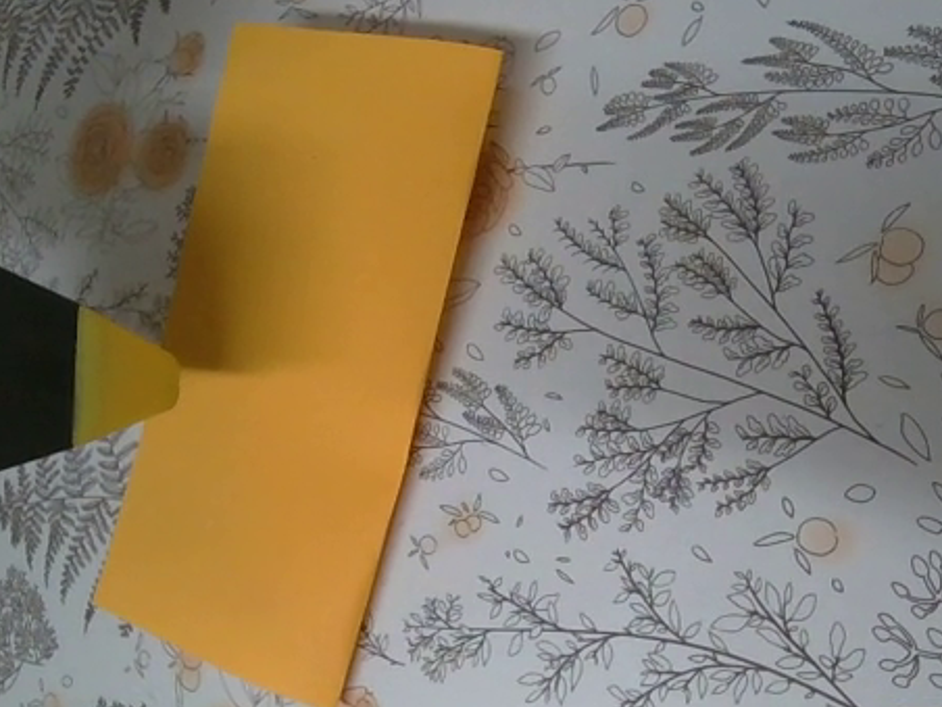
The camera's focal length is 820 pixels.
In real life, the paper at column 346, row 136 is about eight inches long.
